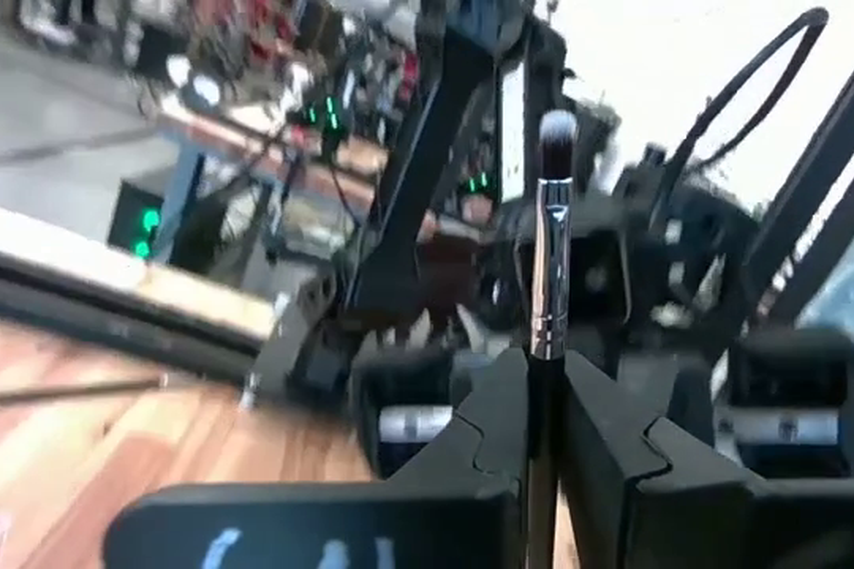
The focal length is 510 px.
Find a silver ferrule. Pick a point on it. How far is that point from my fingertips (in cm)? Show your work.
Where the fingertips would meet: at (547, 379), depth: about 11.0 cm
Silver ferrule: at (551, 269), depth: about 9.4 cm
Forward = object depth - fingertip depth = 9.4 - 11.0 = -1.6 cm
Right of the fingertips: about -0.1 cm
Down from the fingertips: about -2.3 cm
Total distance = sqrt(forward^2 + right^2 + down^2) = sqrt((-1.6)^2 + (-0.1)^2 + (-2.3)^2) = 2.8 cm
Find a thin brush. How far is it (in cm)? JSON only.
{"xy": [547, 226], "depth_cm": 9.2}
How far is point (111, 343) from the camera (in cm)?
45.1
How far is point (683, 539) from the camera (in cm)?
4.8
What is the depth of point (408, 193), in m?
0.442
